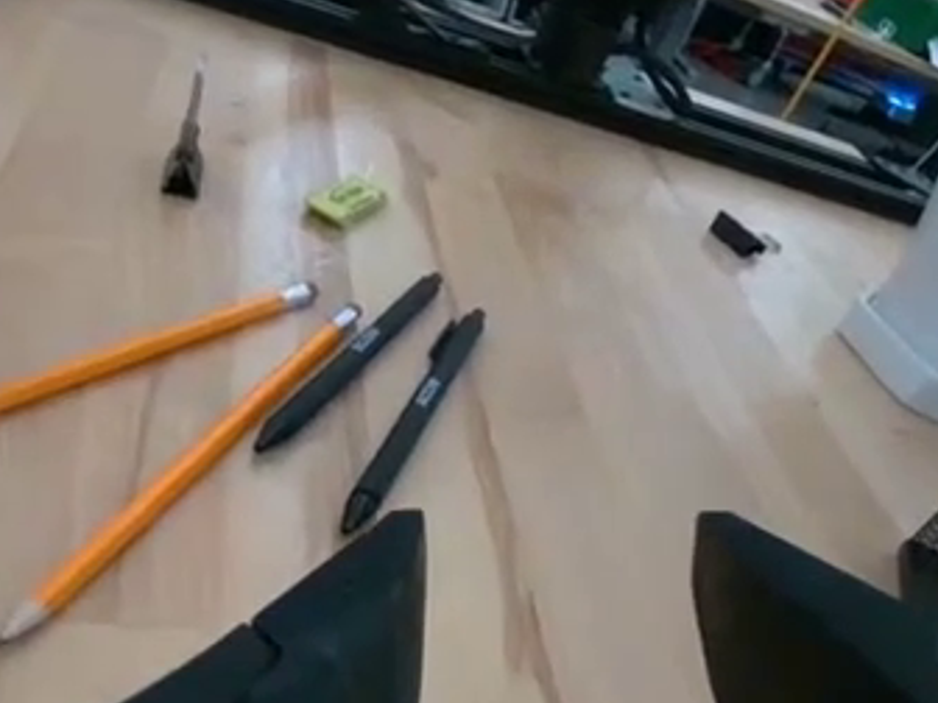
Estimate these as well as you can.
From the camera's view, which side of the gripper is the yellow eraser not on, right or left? right
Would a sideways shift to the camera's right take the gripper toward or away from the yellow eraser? away from
